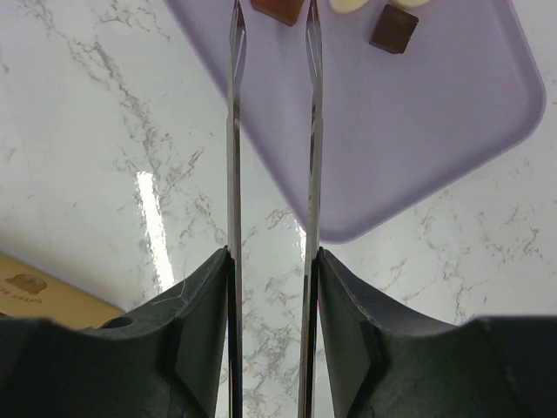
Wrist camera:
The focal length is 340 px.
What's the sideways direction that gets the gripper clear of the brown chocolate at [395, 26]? left
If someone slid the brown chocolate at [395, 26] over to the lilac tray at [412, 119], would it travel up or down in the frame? down
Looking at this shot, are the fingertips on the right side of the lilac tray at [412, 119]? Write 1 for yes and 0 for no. 0
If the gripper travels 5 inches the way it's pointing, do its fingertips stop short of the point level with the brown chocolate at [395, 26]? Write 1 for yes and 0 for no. 1
